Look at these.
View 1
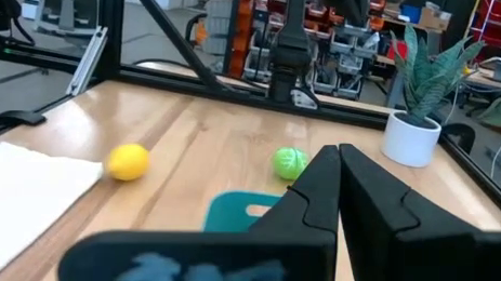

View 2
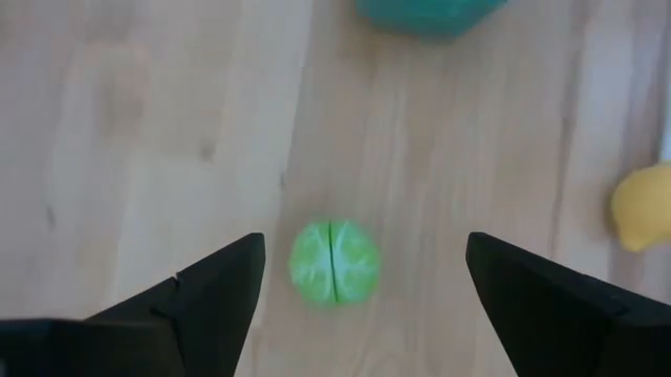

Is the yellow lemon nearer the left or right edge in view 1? left
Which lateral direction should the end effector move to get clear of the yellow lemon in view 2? left
